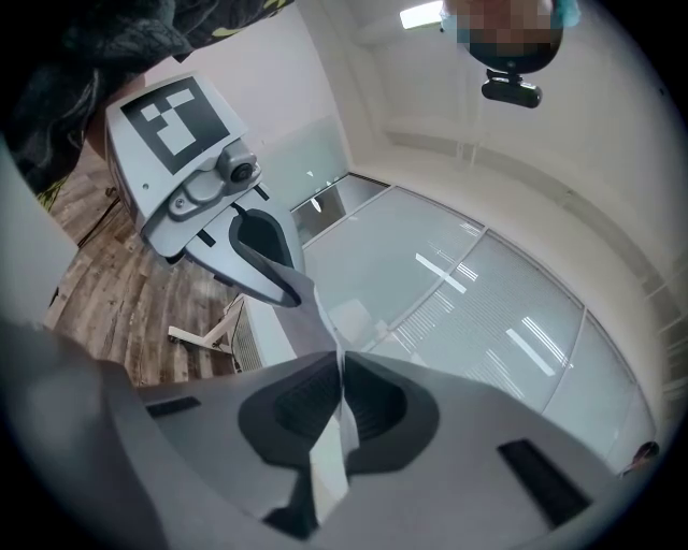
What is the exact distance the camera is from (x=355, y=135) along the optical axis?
5.532ft

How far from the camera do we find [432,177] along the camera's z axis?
4.552 ft

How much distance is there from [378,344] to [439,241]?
81.3 cm

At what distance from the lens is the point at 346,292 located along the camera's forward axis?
3.482 feet

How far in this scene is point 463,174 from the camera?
128.7cm

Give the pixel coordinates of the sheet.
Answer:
(335, 430)

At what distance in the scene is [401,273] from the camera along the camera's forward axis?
101.5 cm

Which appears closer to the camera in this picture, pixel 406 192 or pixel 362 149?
pixel 406 192

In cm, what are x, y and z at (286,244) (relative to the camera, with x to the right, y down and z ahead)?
(-5.0, -2.5, 13.6)

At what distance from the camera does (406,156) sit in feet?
5.726

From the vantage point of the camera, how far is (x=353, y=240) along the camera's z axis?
1.282 m

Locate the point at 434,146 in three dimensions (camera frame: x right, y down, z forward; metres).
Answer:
(1.072, -1.500, 1.479)

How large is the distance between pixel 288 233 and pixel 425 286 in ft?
3.157

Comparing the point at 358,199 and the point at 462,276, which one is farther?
the point at 358,199

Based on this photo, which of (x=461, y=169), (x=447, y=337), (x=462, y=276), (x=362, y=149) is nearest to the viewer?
(x=447, y=337)

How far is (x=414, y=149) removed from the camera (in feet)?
5.642

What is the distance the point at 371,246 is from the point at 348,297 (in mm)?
424

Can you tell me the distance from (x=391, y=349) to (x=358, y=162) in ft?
7.393
